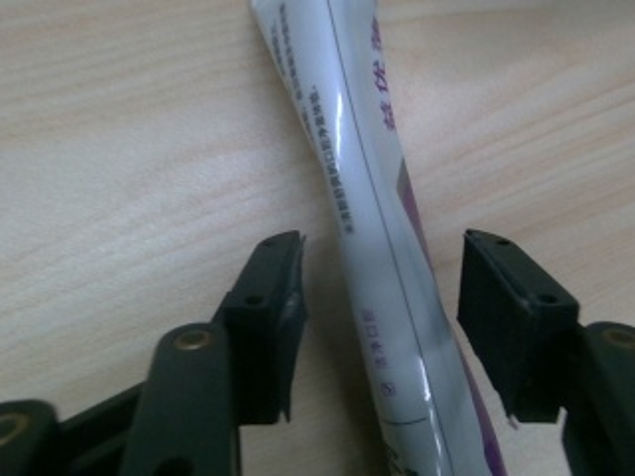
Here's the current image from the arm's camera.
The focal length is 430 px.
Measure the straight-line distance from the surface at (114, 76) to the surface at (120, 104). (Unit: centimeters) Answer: 0.8 cm.
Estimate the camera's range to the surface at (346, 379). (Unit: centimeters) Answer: 12.3 cm.
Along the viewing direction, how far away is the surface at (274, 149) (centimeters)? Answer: 12.2 cm.
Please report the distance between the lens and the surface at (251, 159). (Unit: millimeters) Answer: 121 mm.
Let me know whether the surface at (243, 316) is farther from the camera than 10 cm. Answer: No.
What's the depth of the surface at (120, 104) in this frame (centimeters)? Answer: 11.7 cm.
